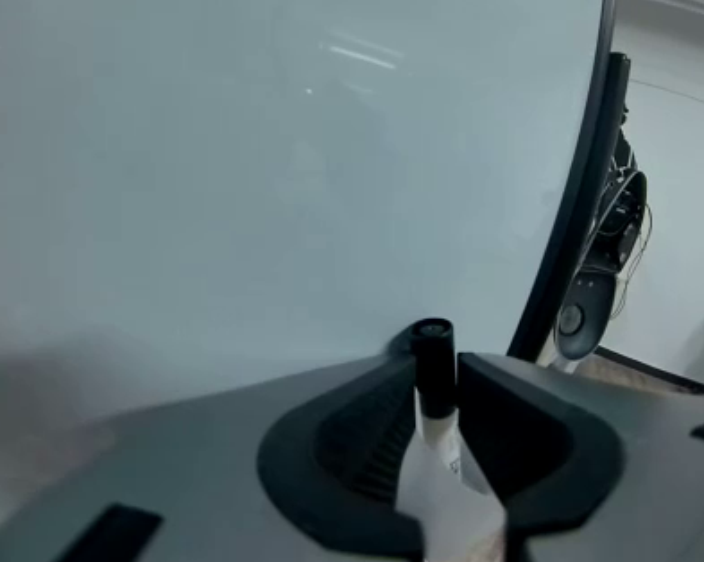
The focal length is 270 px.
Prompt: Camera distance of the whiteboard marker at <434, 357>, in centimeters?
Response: around 10.6 cm

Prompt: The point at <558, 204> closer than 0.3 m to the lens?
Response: yep

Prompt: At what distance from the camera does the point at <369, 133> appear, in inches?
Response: around 2.5 in

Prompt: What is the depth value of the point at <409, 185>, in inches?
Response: around 3.0 in

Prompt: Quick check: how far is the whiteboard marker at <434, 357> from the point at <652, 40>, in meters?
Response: around 2.935 m

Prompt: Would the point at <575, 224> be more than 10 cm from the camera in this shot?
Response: yep

